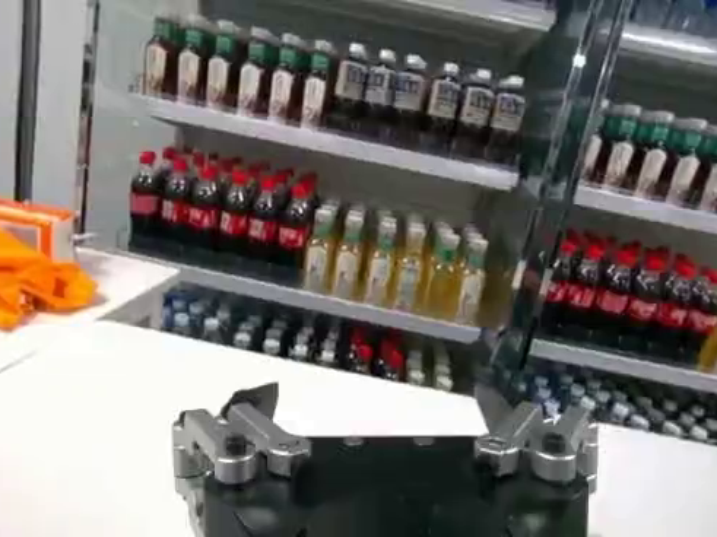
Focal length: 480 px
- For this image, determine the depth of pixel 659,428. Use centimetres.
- 119.1 centimetres.
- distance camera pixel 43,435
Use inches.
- 15.3 inches.
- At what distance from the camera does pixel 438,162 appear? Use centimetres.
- 106.7 centimetres.
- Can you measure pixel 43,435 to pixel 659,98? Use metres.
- 1.515 metres.
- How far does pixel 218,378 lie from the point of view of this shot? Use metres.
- 0.535 metres.
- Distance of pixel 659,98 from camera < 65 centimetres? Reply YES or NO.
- NO.
